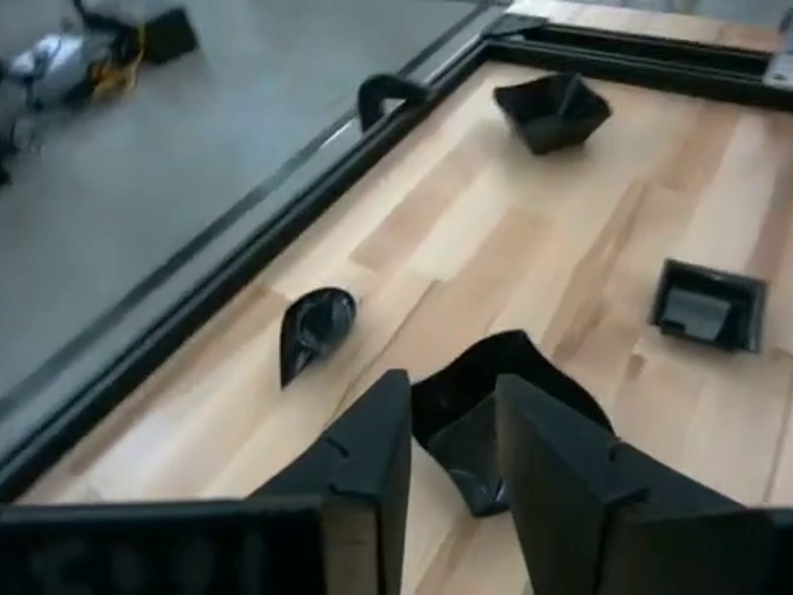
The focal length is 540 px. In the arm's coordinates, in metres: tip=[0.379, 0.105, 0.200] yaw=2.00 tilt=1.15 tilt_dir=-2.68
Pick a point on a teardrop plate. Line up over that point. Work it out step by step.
Teardrop plate: pixel (314, 326)
Spot straight below the gripper: below the image
Offset right in the image ~ -0.087 m
Offset up in the image ~ 0.186 m
Image right, in the arm's axes = (cos(yaw), sin(yaw)) = (cos(2.00), sin(2.00)) = (-0.416, 0.909)
Image up, in the arm's axes = (-sin(yaw), cos(yaw)) = (-0.909, -0.416)
Move = offset right * image right + offset up * image up = -0.087 * (-0.416, 0.909) + 0.186 * (-0.909, -0.416) = (-0.133, -0.156) m
New position = tip + move = (0.379, 0.105) + (-0.133, -0.156) = (0.246, -0.051) m
Length of the move = sqrt((-0.133)**2 + (-0.156)**2) = 0.205 m
Lined up to begin with (within 0.02 m)? 0.205 >= 0.02, so no
